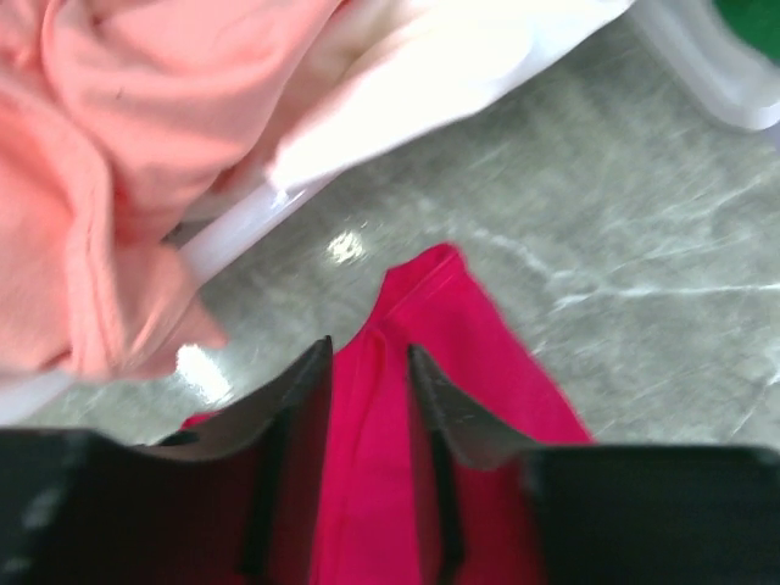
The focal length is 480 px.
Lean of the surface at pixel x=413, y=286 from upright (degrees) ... 66 degrees
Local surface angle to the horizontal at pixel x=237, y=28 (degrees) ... 20 degrees
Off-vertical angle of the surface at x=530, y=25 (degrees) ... 76 degrees
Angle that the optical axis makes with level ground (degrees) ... 85 degrees
